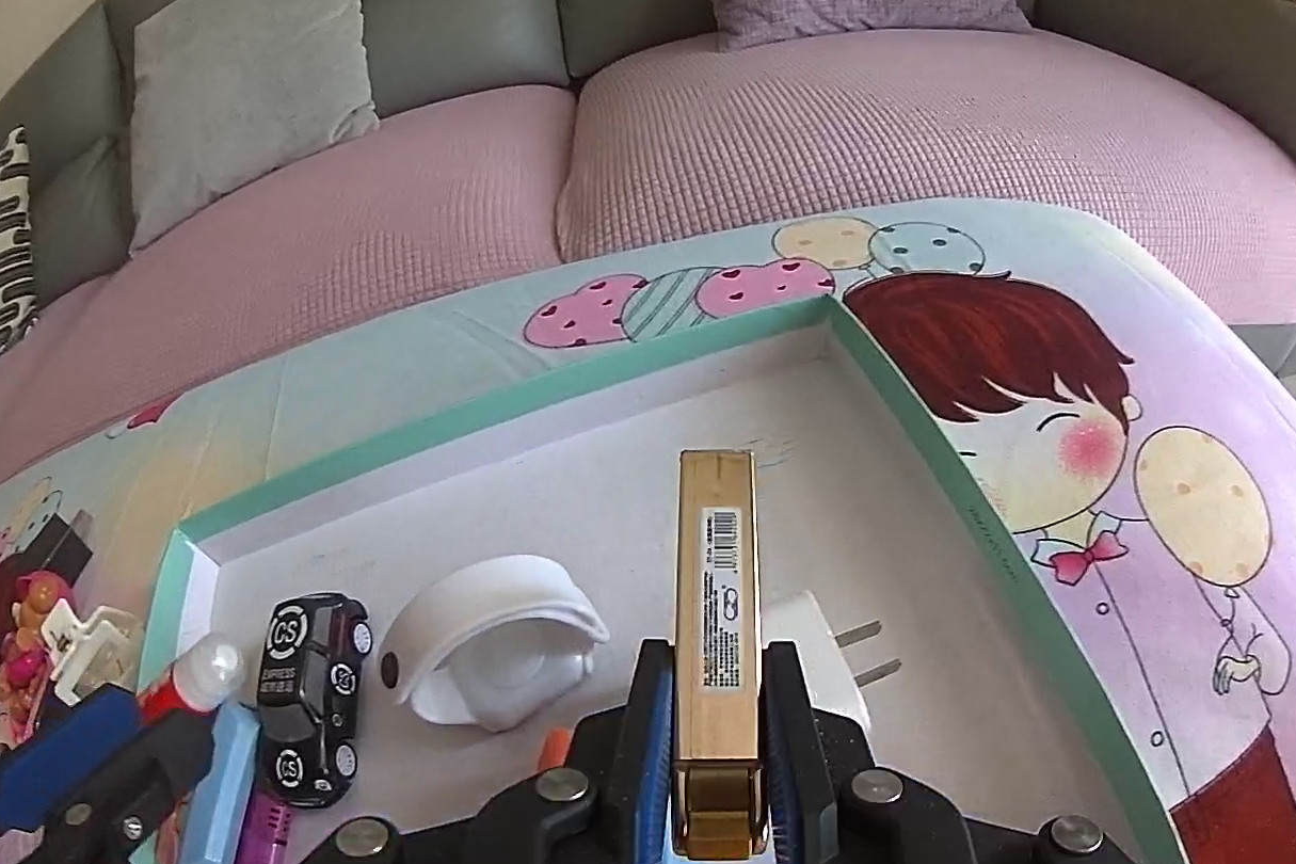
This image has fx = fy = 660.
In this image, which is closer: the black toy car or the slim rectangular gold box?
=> The slim rectangular gold box.
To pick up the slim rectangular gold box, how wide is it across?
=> 1.4 cm.
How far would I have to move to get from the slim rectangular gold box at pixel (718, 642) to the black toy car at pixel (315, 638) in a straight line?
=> 14.3 cm.
